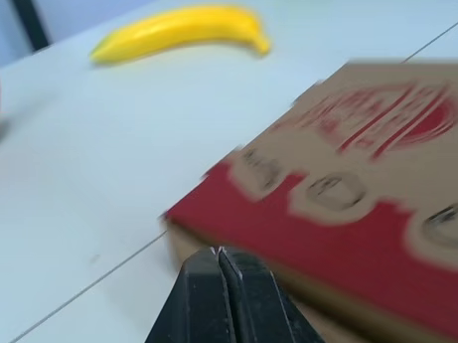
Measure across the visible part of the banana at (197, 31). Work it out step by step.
Real size: about 17.6 cm
Edge pixels: (105, 37), (261, 28)
Size in pixels = sqrt((261 - 105)^2 + (37 - 28)^2) = 156 px
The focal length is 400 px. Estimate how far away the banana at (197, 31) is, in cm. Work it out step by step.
Distance from the camera = focal length * real size / size in pixels = 400 * 17.6 / 156 = 45.1 cm
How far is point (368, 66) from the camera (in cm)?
25.7
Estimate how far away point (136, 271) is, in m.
0.22
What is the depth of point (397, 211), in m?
0.15
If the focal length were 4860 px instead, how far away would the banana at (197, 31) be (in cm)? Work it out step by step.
Distance from the camera = focal length * real size / size in pixels = 4860 * 17.6 / 156 = 548.3 cm
